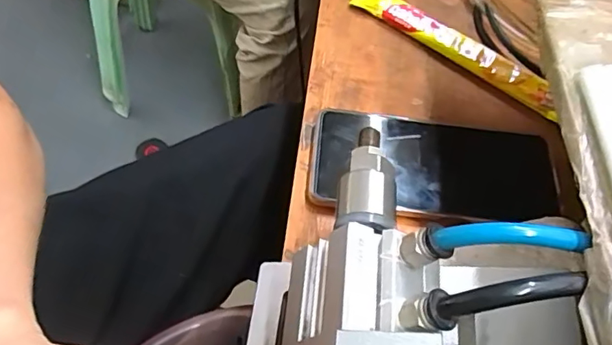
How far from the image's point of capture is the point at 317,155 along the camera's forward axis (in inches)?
13.74

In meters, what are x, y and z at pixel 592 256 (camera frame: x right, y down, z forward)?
(0.099, 0.029, 0.177)

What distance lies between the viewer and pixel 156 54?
146.4cm

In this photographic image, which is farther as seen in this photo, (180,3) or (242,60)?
(180,3)

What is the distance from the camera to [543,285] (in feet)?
0.579

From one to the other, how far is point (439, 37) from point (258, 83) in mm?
535

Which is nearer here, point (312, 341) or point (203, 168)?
point (312, 341)

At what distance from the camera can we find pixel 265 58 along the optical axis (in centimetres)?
86.5

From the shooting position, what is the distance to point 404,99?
1.261 feet

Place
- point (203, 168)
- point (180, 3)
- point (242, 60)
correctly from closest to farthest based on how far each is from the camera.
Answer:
point (203, 168), point (242, 60), point (180, 3)

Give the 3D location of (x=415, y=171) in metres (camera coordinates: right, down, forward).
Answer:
(0.073, -0.001, 0.340)

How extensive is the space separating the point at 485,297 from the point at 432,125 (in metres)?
0.204

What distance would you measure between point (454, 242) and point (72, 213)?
316mm

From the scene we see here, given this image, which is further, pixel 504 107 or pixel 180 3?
pixel 180 3

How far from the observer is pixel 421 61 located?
1.346 ft

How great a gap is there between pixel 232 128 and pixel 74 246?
161 mm

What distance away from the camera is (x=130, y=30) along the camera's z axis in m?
1.463

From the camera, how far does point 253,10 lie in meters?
0.824

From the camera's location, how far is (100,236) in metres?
0.402

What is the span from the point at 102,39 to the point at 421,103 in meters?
0.913

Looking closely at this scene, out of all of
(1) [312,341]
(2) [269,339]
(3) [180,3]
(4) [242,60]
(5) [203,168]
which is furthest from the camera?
(3) [180,3]

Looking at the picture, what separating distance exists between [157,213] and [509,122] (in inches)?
10.98

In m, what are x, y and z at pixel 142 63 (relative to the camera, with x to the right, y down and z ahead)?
(-0.467, -0.311, 1.472)
